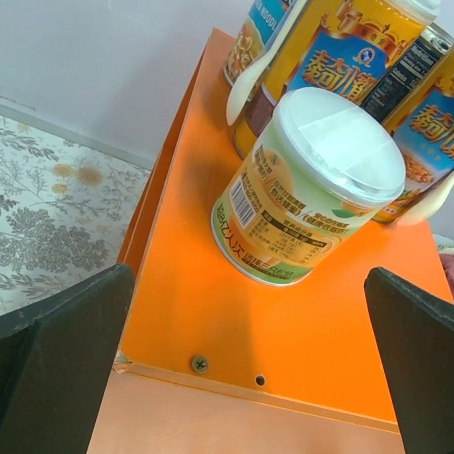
What's the left-right separation from the fingertips to the short yellow can at <355, 26>?
Right by 57 millimeters.
Give the lateral move that would center the gripper on the orange box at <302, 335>.
Right by 30 millimeters.
After a 60 millimeters push forward along its pointing axis, is the end effector still shy of the short yellow can at <355, 26>? True or false?
True.
